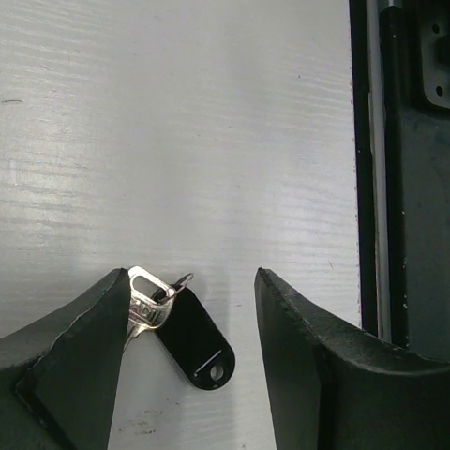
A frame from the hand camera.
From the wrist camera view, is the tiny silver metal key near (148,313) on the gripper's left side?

yep

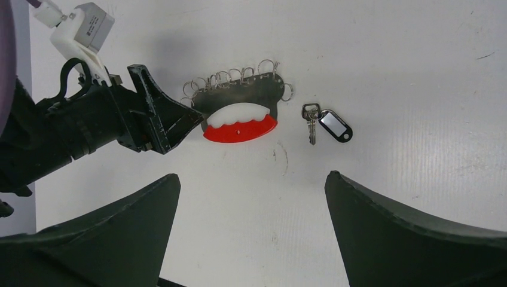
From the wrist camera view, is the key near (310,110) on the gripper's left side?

nope

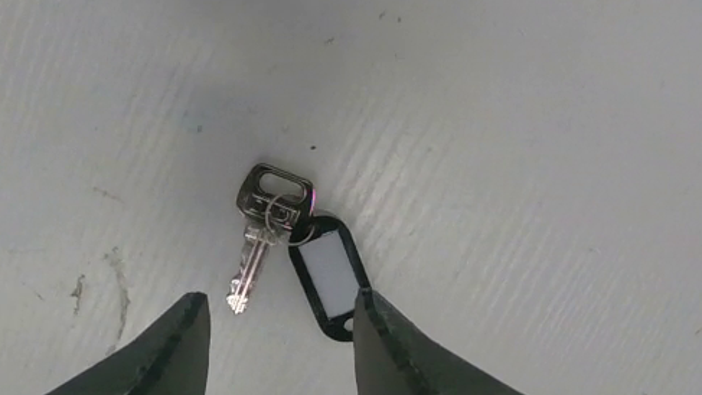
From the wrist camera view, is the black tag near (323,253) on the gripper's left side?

nope

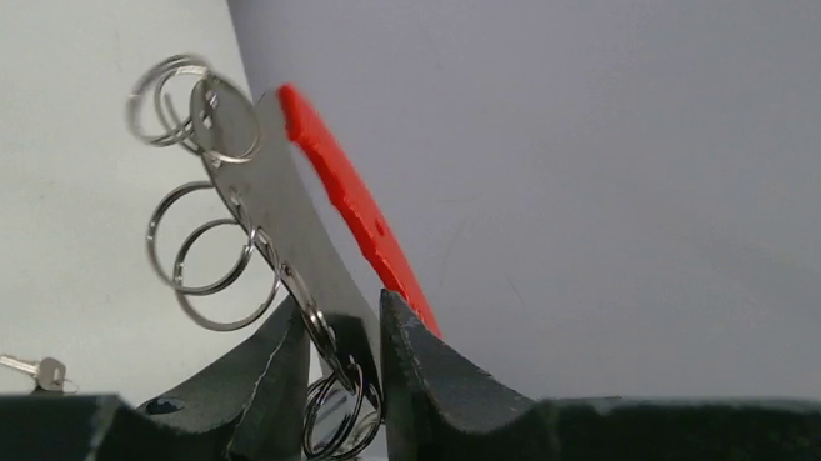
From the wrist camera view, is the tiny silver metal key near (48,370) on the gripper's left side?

yep

